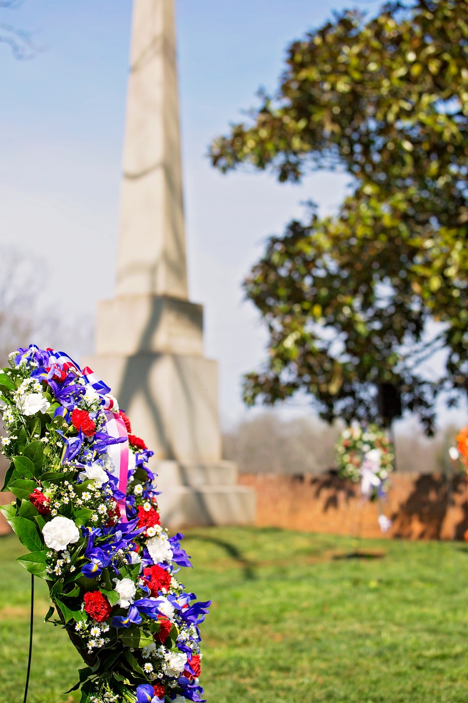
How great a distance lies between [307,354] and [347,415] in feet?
8.19

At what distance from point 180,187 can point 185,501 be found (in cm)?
541

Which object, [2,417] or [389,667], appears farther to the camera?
[389,667]

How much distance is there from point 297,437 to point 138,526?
45.8m

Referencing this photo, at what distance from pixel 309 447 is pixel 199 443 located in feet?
116

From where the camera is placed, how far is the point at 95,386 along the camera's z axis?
272cm

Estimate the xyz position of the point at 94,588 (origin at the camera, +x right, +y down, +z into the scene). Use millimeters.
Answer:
(-436, 742, 2354)

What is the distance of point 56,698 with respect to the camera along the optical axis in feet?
14.1

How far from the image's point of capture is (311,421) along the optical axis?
5135cm

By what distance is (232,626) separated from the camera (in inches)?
240

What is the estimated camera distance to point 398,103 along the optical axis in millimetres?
11251

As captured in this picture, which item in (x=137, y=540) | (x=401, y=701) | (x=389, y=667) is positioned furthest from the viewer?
(x=389, y=667)

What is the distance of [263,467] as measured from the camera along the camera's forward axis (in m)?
43.7

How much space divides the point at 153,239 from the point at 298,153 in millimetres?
3411

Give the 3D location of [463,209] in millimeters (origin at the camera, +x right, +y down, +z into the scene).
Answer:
(3974, -2463, 12861)

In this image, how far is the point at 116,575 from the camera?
7.91 ft

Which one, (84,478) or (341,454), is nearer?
(84,478)

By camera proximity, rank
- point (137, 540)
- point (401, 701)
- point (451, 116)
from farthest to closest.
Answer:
point (451, 116) > point (401, 701) > point (137, 540)

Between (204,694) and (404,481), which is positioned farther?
(404,481)

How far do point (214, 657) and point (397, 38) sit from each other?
10.1 meters

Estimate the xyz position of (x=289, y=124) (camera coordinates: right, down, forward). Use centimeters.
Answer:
(100, -404, 1321)

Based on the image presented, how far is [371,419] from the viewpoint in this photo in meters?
14.6

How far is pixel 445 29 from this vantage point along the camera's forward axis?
1101 cm
